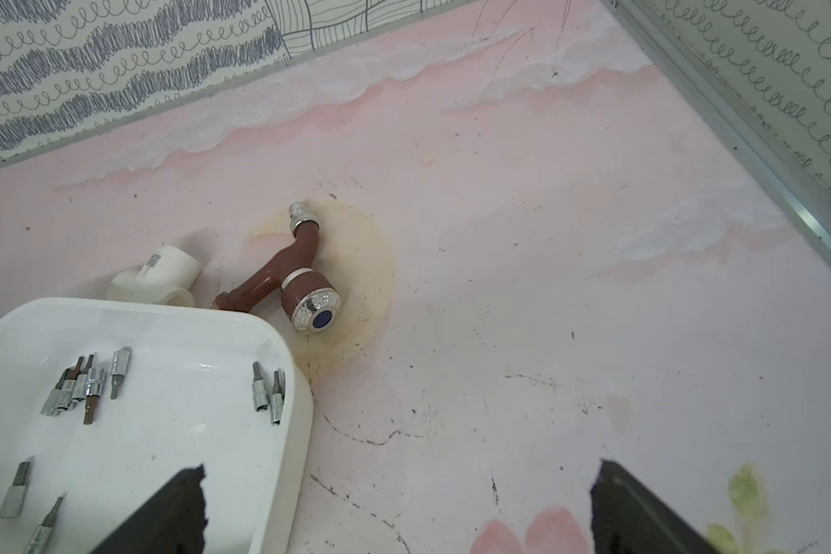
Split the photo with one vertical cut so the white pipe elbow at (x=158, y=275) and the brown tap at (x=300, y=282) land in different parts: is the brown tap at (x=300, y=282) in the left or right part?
right
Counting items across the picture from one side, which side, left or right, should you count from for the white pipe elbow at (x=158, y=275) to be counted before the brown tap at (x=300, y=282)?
left
